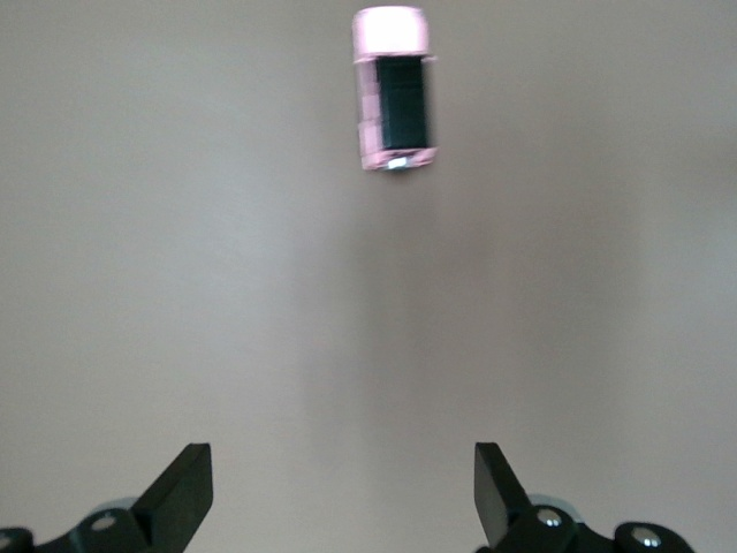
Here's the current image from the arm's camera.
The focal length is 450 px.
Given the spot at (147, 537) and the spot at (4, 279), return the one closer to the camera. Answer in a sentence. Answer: Checking the spot at (147, 537) against the spot at (4, 279), the one with less depth is the spot at (147, 537).
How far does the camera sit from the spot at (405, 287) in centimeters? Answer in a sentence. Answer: The spot at (405, 287) appears at a camera distance of 38.8 cm.
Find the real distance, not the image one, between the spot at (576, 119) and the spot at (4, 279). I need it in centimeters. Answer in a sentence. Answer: The segment joining the spot at (576, 119) and the spot at (4, 279) has a length of 49.4 cm.
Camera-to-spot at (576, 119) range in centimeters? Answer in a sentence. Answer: In this image, the depth of the spot at (576, 119) is roughly 39.5 cm.
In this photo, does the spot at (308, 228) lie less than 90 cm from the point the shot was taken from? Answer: Yep
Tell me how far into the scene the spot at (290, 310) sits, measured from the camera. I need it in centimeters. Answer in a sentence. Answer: The camera's distance to the spot at (290, 310) comes out to 37.7 cm.
